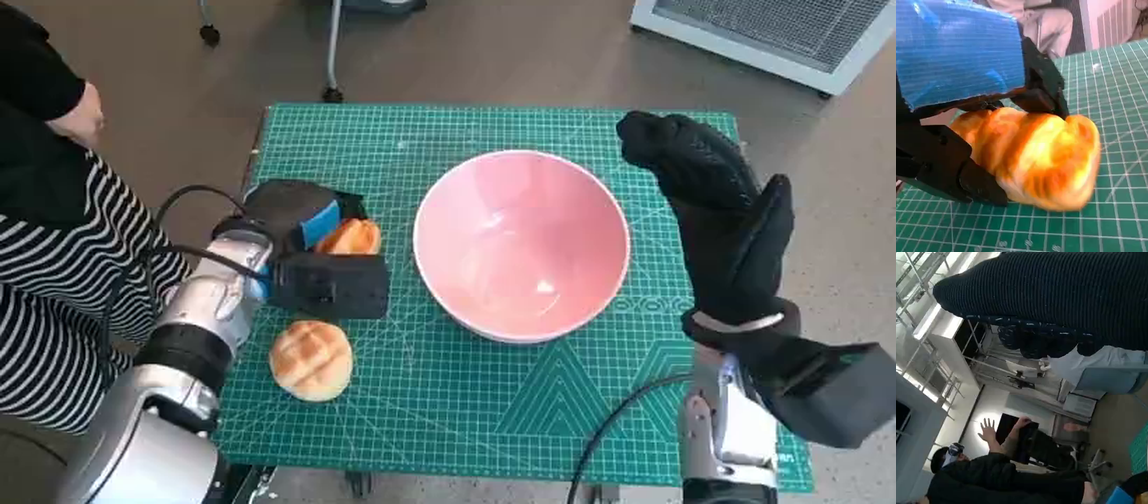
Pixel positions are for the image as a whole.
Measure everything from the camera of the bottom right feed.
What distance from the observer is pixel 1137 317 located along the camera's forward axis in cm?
7.6

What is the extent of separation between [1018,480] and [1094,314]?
85.6cm

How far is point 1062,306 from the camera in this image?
0.087 meters

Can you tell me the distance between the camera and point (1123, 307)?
78 millimetres

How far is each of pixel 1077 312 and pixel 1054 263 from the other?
0.023 m

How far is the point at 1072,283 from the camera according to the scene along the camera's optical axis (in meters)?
0.083

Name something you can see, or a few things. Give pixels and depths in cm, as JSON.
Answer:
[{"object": "seated person", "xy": [988, 475], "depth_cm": 83.3}]

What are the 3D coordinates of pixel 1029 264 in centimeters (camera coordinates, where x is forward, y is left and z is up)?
(9.0, -0.3, 4.9)

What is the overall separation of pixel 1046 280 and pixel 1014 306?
0.059ft

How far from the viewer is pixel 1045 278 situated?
8.7 centimetres

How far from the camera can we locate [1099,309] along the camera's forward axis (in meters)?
0.082

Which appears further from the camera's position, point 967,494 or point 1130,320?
point 967,494

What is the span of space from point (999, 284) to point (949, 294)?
2.7 cm

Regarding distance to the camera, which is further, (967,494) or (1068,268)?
(967,494)

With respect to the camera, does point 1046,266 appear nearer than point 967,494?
Yes

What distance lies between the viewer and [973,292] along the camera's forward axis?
10.0cm

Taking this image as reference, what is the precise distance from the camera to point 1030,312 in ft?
0.305

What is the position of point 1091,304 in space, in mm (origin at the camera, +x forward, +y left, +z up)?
(82, -28, 29)
